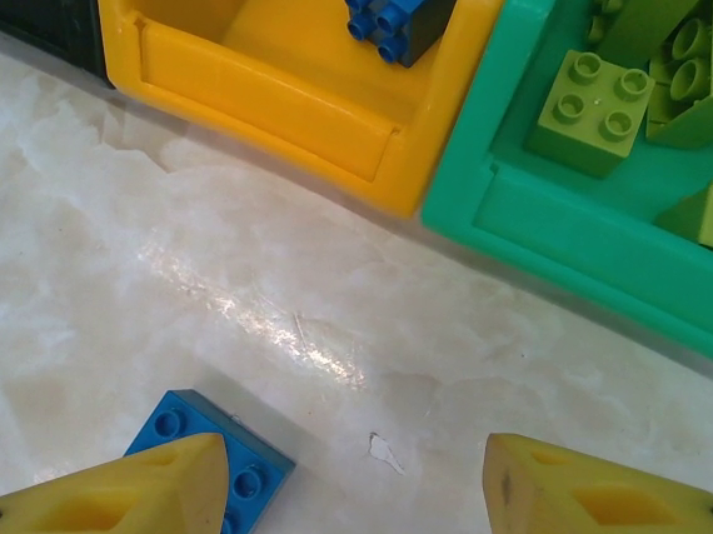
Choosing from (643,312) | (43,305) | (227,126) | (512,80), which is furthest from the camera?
(43,305)

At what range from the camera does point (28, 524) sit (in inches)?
2.35

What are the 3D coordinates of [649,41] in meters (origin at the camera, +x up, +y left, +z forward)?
(0.079, -0.102, 0.172)

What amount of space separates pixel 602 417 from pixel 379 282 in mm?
89

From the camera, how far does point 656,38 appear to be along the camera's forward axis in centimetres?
16.9

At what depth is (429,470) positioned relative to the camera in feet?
0.546

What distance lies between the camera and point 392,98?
19.5cm

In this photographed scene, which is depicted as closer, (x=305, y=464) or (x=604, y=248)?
(x=604, y=248)

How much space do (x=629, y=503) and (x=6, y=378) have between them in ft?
0.688

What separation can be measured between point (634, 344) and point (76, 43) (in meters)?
0.222

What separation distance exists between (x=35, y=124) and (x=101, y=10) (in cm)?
8.0

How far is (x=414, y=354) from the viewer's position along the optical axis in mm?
176

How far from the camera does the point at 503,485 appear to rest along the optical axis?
0.083m

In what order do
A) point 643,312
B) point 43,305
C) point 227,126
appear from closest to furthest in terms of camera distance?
point 643,312 → point 227,126 → point 43,305

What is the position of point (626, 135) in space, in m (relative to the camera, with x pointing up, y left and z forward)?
(0.043, -0.088, 0.160)

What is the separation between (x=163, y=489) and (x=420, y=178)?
4.23 inches

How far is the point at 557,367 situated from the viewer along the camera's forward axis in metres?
0.171

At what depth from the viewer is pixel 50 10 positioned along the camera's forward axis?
0.566 ft

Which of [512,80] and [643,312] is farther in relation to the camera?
[643,312]

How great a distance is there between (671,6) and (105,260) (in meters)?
0.218

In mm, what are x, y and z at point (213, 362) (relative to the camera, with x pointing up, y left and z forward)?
(-35, 53, 181)

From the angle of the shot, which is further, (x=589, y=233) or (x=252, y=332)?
(x=252, y=332)

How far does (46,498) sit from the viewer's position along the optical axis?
66 millimetres
